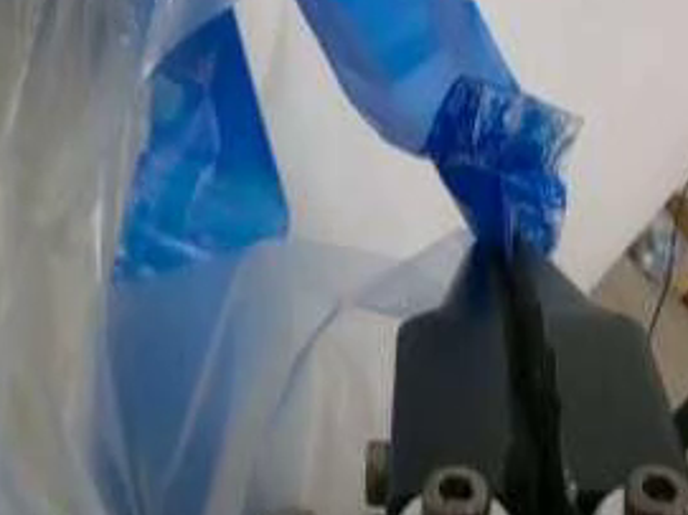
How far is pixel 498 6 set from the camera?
0.465 m

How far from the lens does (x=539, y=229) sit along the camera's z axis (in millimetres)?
135

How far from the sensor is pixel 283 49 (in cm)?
42.6

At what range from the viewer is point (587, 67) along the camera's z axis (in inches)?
20.40

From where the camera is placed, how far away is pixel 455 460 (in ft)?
0.321

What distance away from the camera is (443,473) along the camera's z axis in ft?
0.302

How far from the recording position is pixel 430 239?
21.77 inches

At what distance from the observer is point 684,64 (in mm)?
551
